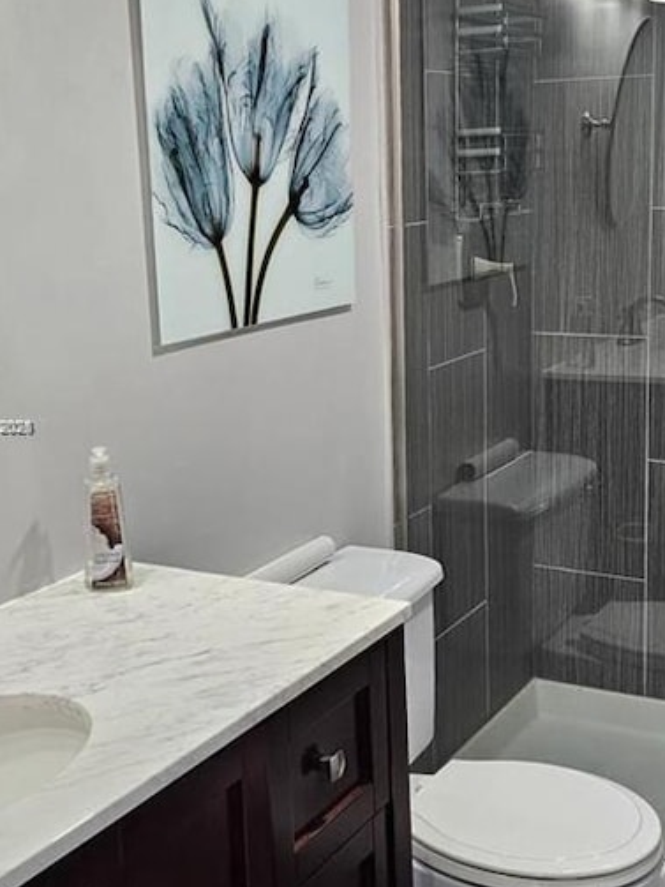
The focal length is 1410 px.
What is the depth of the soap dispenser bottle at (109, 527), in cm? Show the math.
Edge pixels: (103, 447), (103, 591)
Real size: about 20.6 cm
Size in pixels = 591 - 447 = 144 px
Distance = focal length * real size / size in pixels = 1410 * 20.6 / 144 = 201.7 cm
